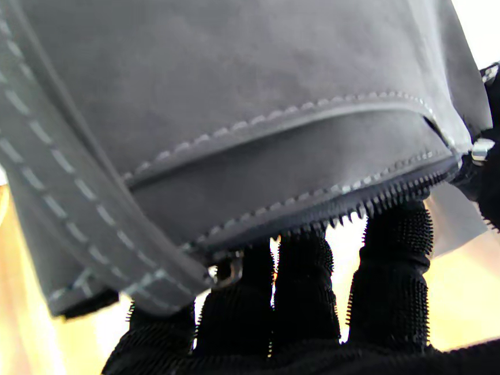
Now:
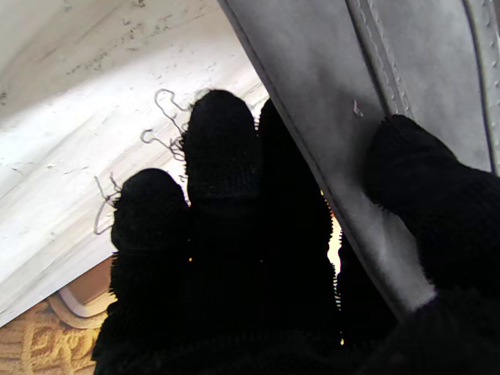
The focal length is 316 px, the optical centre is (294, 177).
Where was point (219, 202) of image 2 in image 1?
moved
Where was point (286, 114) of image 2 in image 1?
moved
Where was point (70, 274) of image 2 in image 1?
out of view
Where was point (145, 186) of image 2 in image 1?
moved
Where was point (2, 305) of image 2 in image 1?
out of view
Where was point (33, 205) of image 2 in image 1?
out of view
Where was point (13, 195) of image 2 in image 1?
out of view
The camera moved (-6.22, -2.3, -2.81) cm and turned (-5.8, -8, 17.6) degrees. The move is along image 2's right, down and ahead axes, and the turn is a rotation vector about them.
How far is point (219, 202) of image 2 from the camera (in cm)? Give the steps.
In image 1: it moved, so can't triangulate
Depth ≈ 8.4 cm
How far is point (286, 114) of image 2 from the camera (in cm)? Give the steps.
In image 1: it moved, so can't triangulate
Depth ≈ 9.3 cm
